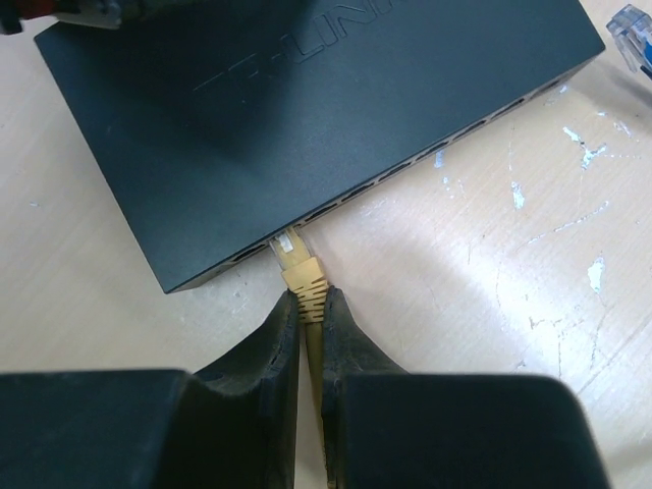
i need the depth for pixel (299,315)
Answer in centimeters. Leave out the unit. 11.4
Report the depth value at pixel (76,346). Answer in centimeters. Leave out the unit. 16.1
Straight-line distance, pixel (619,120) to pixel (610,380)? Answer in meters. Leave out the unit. 0.094
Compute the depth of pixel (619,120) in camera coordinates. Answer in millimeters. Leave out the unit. 144
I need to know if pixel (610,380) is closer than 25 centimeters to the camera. Yes.
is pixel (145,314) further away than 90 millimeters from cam Yes.
